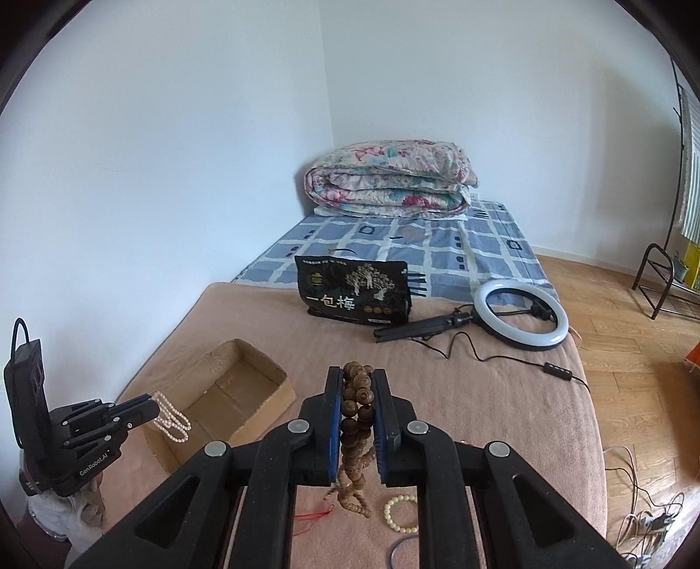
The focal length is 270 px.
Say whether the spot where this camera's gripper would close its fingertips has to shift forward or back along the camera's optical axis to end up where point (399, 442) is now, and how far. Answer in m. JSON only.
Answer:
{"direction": "back", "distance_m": 0.057}

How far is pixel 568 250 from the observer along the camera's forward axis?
4.407 ft

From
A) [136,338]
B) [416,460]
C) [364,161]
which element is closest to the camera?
[416,460]

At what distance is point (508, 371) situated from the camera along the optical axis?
437 millimetres

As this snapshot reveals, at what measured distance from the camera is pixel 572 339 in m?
0.475

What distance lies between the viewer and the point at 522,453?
30.6 centimetres

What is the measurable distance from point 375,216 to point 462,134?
2.468 feet

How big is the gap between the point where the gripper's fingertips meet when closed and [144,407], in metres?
0.206

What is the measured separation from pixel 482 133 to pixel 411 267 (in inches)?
41.56

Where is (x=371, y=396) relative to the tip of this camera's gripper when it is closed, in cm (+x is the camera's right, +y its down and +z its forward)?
(0.6, -0.1, -3.0)

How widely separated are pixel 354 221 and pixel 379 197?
0.155 m

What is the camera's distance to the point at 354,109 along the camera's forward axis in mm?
1258

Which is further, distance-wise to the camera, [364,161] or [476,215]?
[476,215]

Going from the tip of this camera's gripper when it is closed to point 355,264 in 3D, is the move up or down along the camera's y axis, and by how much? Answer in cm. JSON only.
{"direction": "up", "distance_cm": 11.3}

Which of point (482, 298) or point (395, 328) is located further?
point (482, 298)

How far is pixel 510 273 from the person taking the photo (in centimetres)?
72.6

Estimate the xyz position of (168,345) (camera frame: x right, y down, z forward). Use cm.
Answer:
(-46.5, 10.5, 56.1)

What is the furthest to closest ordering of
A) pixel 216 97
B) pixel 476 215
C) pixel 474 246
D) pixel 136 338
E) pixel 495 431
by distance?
pixel 476 215
pixel 474 246
pixel 216 97
pixel 136 338
pixel 495 431

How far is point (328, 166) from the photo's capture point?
1.035 meters

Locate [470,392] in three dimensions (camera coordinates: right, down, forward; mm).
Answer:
(203, 152, 416)

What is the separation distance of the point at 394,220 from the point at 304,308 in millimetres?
665

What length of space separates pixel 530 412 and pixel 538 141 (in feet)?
4.912

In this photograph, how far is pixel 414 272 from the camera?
30.33 inches

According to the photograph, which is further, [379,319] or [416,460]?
[379,319]

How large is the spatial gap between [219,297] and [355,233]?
564 millimetres

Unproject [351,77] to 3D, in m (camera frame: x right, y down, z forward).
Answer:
(-0.002, -1.297, 1.131)

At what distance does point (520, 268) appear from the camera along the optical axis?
2.454 feet
